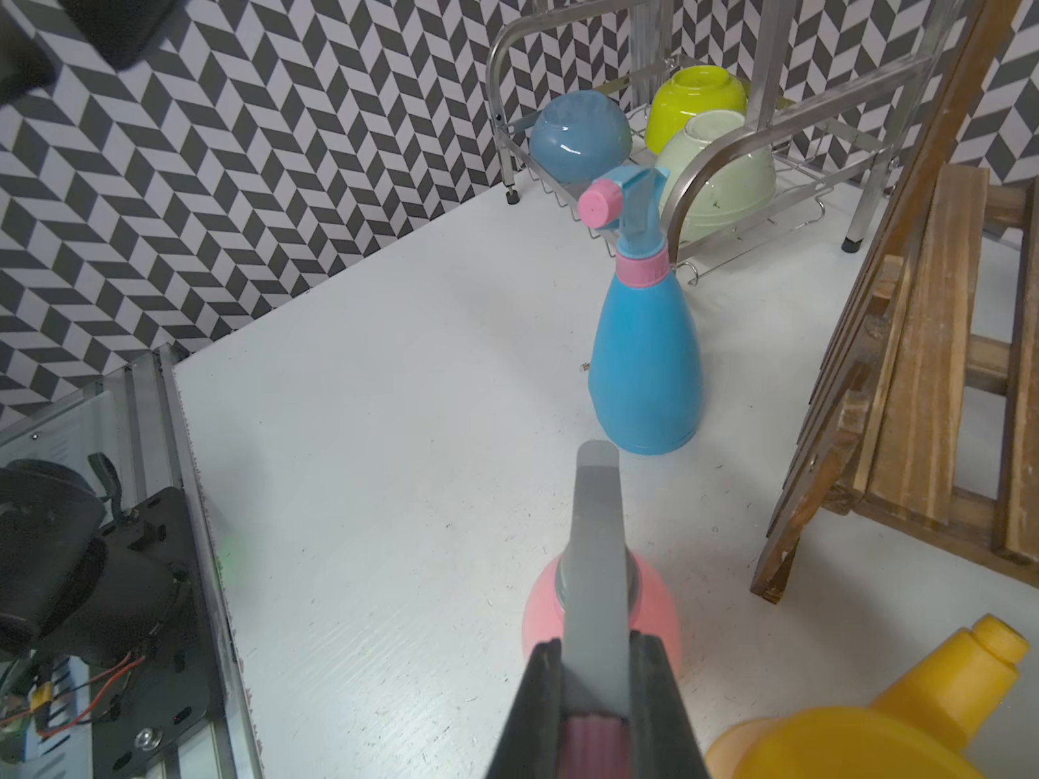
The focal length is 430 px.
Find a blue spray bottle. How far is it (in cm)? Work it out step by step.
Location: (645, 380)
Endpoints: (633, 165), (649, 454)
Apparent span = sqrt((649 - 633)^2 + (454 - 165)^2) = 289 px
True span ≈ 18.1 cm
Depth = focal length * true span / apparent span = 430 * 18.1 / 289 = 26.9 cm
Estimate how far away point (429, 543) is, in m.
0.322
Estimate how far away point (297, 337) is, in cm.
47.4
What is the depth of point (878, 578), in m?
0.270
